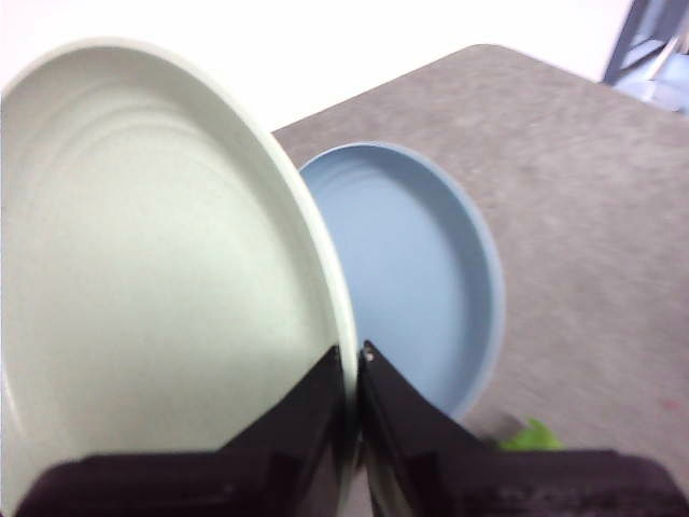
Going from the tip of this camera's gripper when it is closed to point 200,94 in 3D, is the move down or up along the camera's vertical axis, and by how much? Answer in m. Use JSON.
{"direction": "up", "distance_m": 0.077}

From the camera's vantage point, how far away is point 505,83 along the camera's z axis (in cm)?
75.4

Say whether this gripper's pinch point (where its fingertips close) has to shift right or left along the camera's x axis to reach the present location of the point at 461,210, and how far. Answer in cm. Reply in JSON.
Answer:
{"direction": "right", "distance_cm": 6.3}

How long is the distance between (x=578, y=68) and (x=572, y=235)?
0.888 m

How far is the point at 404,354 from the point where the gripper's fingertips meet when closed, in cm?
20.5

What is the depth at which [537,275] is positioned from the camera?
482 mm

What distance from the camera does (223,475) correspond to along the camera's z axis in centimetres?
5.4

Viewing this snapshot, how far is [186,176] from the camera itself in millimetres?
162

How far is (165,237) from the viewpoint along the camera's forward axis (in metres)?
0.168

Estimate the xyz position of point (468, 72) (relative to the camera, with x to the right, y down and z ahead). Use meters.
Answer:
(0.184, -0.296, 0.778)

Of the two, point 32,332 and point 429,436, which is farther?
point 32,332

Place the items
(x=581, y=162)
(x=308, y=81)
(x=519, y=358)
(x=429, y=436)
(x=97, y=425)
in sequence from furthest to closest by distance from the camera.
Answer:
(x=308, y=81), (x=581, y=162), (x=519, y=358), (x=97, y=425), (x=429, y=436)

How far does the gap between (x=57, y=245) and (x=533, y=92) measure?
0.711 metres

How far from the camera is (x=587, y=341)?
0.428 m

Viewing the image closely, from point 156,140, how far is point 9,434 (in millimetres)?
144

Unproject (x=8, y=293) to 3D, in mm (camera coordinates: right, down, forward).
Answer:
(-142, 14, 203)

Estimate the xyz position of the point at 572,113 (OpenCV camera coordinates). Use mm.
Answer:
(310, -206, 694)

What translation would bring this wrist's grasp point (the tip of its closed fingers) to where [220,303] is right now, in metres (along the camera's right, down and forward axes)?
(-0.044, -0.012, 0.029)

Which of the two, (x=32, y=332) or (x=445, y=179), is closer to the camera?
(x=32, y=332)

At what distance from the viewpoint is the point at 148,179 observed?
0.169m

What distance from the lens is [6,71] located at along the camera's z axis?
43.4 cm

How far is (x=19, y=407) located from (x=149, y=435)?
2.68 inches

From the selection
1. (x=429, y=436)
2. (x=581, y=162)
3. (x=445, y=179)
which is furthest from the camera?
(x=581, y=162)

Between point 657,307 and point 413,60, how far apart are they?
0.527 metres

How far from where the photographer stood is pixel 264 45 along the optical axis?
593 millimetres

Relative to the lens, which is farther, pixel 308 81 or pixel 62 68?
pixel 308 81

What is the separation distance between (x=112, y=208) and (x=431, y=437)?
0.145m
